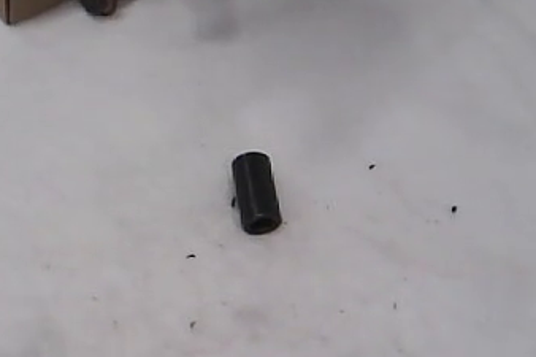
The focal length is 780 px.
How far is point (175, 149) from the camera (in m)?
0.361
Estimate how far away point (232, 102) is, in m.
0.382
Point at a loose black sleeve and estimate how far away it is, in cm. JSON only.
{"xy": [257, 191], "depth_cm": 34.0}
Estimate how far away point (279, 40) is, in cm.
40.8
